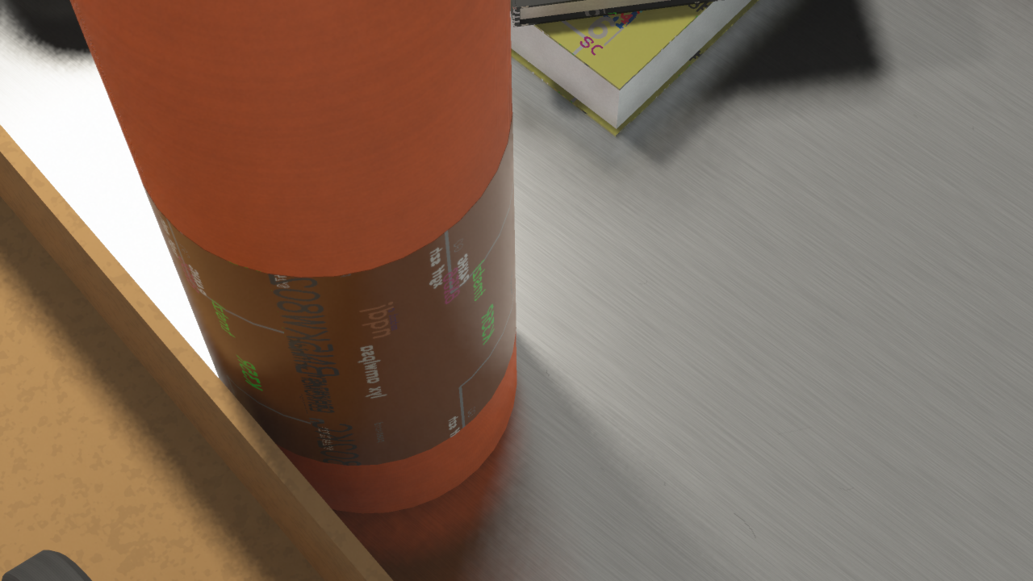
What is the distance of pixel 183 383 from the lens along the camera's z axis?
19.13 inches

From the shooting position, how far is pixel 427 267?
396 millimetres

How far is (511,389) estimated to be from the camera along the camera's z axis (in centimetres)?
52.1

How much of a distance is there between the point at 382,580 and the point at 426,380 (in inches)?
2.03

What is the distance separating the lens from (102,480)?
0.524 metres

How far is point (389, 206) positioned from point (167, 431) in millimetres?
195

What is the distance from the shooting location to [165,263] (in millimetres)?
560

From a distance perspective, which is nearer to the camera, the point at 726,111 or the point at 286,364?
the point at 286,364

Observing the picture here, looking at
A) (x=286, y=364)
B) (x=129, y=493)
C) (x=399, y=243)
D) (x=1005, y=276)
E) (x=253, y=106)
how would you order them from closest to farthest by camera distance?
(x=253, y=106) < (x=399, y=243) < (x=286, y=364) < (x=129, y=493) < (x=1005, y=276)

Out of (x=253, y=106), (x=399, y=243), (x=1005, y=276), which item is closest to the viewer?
(x=253, y=106)

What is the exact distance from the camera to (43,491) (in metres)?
0.523

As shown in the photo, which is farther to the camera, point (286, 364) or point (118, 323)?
point (118, 323)

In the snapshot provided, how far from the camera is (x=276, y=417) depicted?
46.7cm

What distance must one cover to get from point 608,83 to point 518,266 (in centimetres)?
6.5

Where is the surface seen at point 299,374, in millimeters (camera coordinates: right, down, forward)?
(-53, 21, 432)

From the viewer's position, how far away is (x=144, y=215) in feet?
1.863

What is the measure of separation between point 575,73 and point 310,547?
0.601 ft

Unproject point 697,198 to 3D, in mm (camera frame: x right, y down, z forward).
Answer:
(59, -30, 569)

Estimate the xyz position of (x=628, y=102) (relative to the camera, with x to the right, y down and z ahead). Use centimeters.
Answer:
(3.6, -6.1, 57.2)

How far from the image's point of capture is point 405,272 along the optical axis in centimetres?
39.2

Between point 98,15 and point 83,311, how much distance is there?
0.803 feet

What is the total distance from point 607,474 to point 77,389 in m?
0.164
